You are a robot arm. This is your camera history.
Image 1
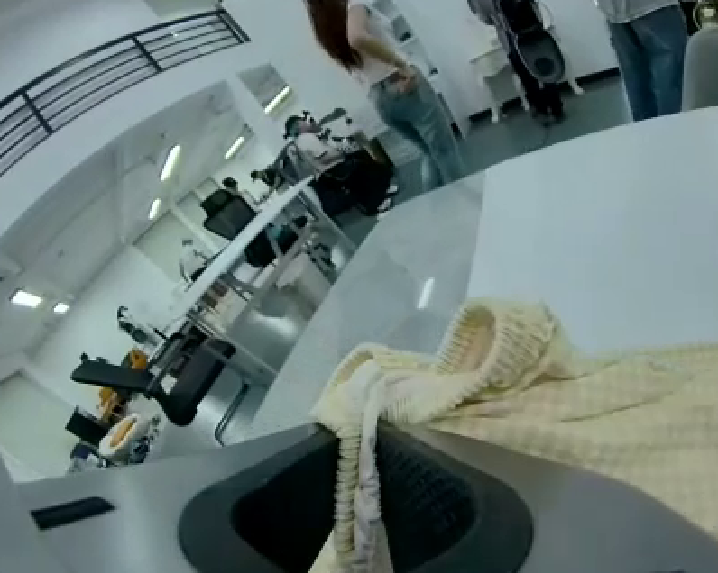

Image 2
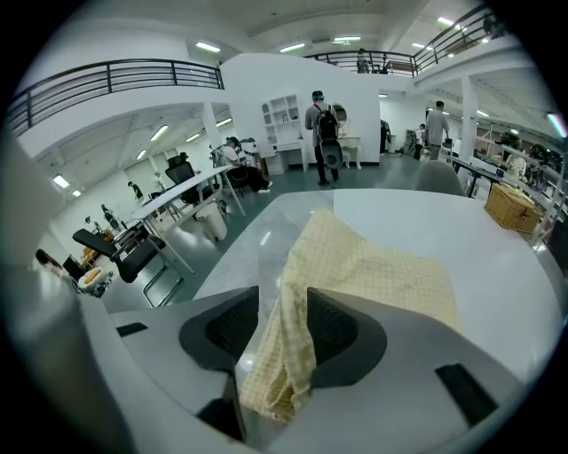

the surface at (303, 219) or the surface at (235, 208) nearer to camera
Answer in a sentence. Of the surface at (303, 219) and the surface at (235, 208), nearest the camera position is the surface at (303, 219).
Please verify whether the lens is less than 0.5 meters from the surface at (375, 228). Yes
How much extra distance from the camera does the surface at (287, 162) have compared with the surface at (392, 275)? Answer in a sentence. The depth offset of the surface at (287, 162) relative to the surface at (392, 275) is 3.45 meters.
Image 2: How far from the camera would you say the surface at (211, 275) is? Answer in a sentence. From where the picture was taken, the surface at (211, 275) is about 0.24 meters away.
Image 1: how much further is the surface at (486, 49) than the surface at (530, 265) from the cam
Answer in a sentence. Along the depth axis, the surface at (486, 49) lies beyond the surface at (530, 265) by 2.10 meters.
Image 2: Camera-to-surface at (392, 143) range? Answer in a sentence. The estimated depth of the surface at (392, 143) from the camera is 3.88 meters.
